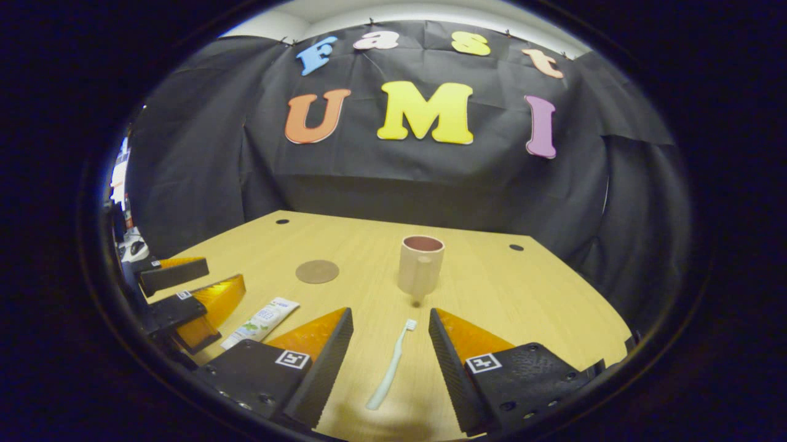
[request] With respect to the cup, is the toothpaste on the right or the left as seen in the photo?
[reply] Left
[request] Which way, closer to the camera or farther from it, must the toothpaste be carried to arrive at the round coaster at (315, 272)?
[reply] Farther
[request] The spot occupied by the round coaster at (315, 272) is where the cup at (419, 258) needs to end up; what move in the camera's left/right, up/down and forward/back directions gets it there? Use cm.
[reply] Left: 19.1 cm / down: 5.3 cm / forward: 9.4 cm
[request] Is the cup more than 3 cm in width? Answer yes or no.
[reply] Yes
